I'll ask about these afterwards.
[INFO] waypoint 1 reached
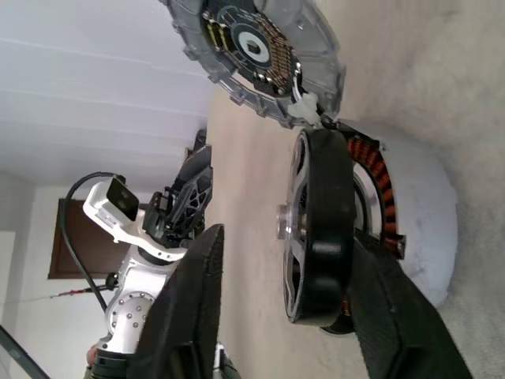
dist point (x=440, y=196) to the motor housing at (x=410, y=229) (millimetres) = 16
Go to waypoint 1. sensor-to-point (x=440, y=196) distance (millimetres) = 102
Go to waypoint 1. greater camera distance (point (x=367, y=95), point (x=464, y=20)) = point (x=367, y=95)
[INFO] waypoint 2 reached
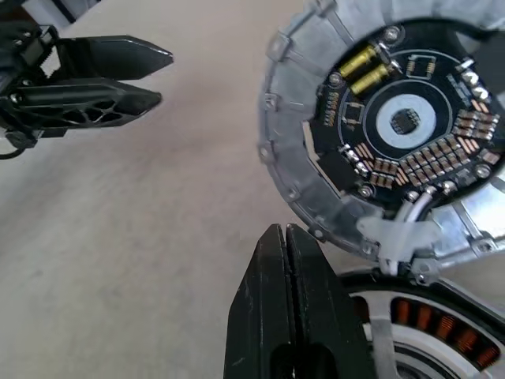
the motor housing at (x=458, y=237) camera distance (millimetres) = 82
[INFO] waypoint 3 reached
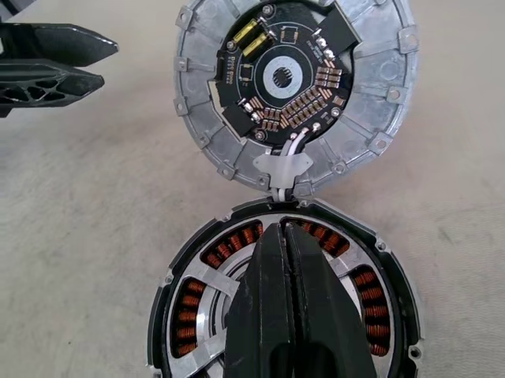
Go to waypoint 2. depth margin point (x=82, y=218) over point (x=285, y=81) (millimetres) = 139
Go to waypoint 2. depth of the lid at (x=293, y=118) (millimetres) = 91
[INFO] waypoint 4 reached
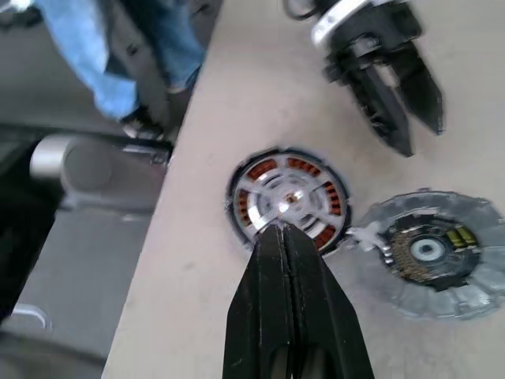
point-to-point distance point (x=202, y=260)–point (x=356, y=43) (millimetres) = 183
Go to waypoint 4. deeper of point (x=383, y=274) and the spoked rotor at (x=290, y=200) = spoked rotor at (x=290, y=200)
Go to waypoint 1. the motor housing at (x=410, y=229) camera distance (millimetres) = 98
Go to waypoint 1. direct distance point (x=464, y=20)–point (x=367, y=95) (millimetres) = 52
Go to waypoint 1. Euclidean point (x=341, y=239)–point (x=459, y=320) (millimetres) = 56
